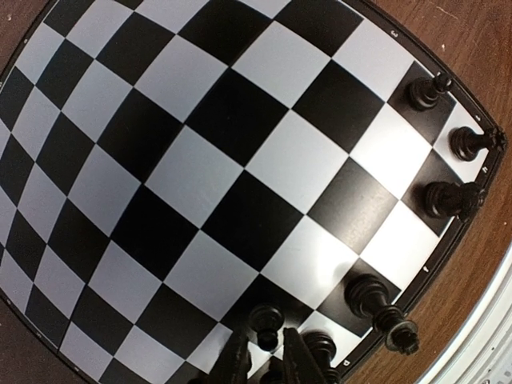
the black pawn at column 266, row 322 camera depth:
11 centimetres
